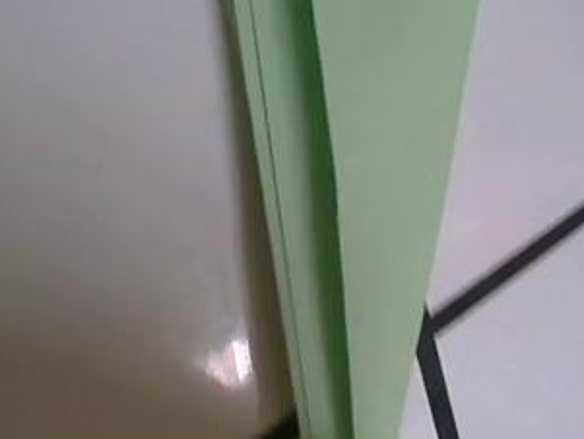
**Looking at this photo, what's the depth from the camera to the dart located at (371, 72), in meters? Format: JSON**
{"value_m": 0.095}

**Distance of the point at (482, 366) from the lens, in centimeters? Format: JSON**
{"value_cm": 11.6}

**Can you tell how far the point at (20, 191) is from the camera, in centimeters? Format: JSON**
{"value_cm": 7.4}

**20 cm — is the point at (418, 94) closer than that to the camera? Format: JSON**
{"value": true}

